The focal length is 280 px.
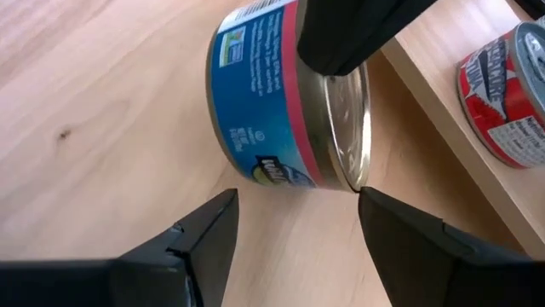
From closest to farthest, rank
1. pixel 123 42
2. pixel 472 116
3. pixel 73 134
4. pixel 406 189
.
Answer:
pixel 73 134
pixel 123 42
pixel 472 116
pixel 406 189

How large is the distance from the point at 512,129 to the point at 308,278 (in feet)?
0.452

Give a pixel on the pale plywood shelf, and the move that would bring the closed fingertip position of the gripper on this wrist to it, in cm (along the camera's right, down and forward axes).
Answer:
[443,94], offset (9.4, -5.5, 5.7)

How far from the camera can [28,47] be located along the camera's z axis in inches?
4.74

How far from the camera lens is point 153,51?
0.473 ft

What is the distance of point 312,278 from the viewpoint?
0.141m

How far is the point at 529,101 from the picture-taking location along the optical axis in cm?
14.0

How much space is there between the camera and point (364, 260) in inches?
6.21

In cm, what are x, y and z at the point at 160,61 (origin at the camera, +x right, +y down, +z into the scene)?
(-5.8, -4.8, 14.4)

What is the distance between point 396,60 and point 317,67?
0.390 ft

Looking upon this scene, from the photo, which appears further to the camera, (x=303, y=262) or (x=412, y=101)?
(x=412, y=101)

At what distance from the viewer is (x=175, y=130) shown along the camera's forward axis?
13.6 centimetres

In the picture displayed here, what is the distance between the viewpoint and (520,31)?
6.10 inches

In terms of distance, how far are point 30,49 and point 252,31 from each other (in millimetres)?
105

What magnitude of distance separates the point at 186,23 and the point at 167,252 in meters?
0.141

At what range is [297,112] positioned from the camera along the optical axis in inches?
3.28

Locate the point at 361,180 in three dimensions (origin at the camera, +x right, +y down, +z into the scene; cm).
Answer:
(3.7, 1.1, 11.3)

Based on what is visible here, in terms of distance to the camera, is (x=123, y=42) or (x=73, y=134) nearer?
(x=73, y=134)
